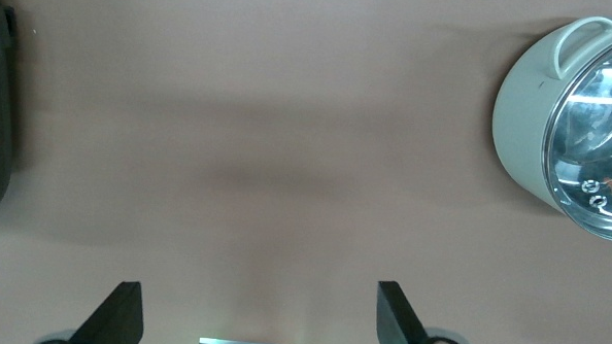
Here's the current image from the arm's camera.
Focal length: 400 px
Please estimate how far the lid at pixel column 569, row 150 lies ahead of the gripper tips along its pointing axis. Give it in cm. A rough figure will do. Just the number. 29
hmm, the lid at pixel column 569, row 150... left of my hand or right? right
